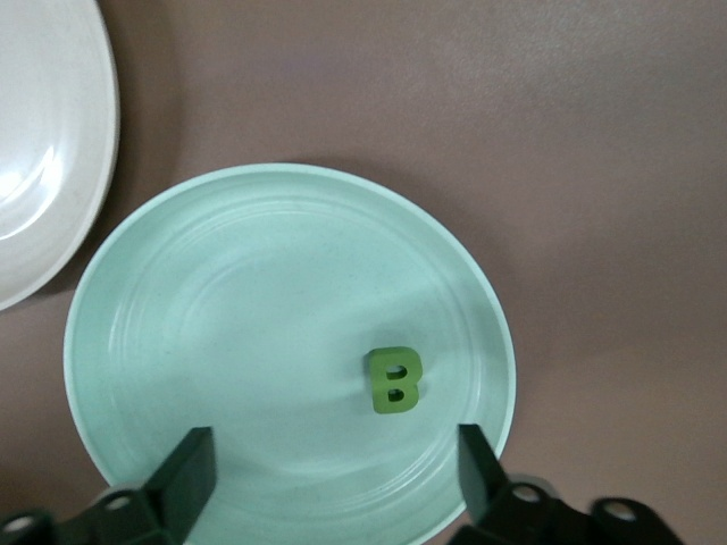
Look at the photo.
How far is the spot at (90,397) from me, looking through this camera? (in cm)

Roughly 20.2 cm.

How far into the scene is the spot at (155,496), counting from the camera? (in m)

I'd estimate 0.113 m.

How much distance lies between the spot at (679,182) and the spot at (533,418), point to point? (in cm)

I'd say 13.1 cm.

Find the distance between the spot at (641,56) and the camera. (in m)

Estimated at 0.181 m.

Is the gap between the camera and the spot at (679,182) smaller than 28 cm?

yes

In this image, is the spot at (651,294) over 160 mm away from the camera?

yes

